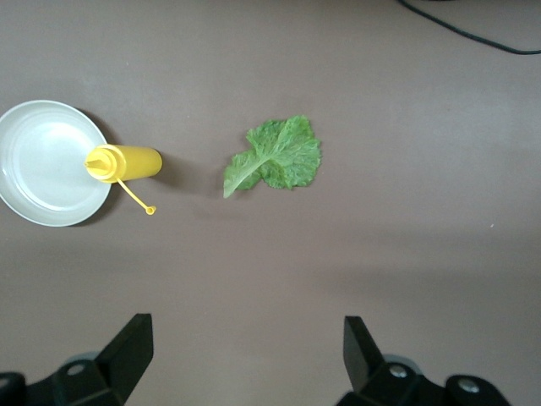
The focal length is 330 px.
- the translucent yellow squeeze bottle at column 112, row 164 position wrt fingertips: left: 7.0 inches; up: 3.2 inches; forward: 9.2 inches
- depth of the green lettuce leaf at column 284, row 156: 20.2 inches
- the green lettuce leaf at column 284, row 156 sideways distance from gripper: right: 1.3 inches
